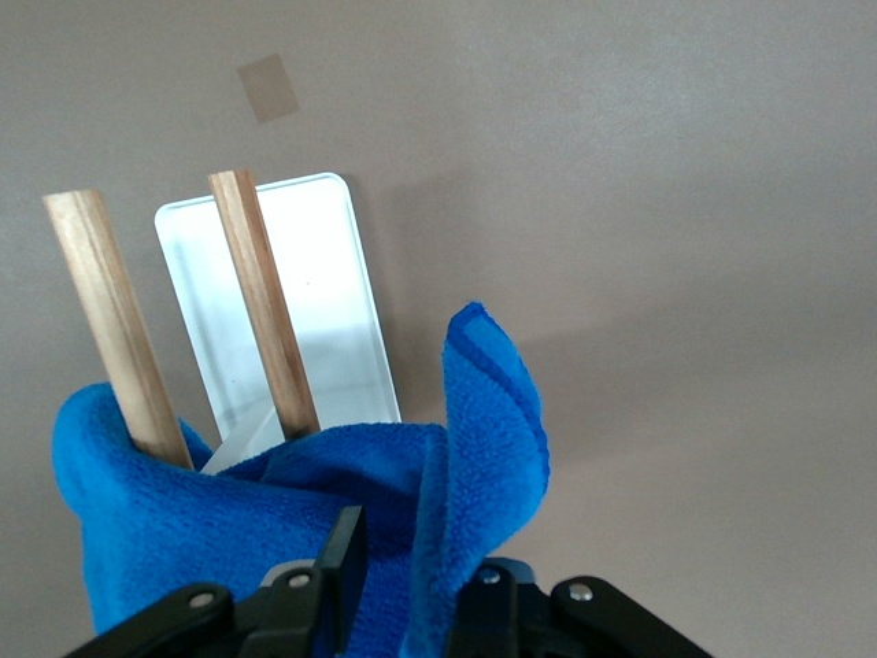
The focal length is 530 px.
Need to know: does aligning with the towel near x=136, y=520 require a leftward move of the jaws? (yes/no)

yes

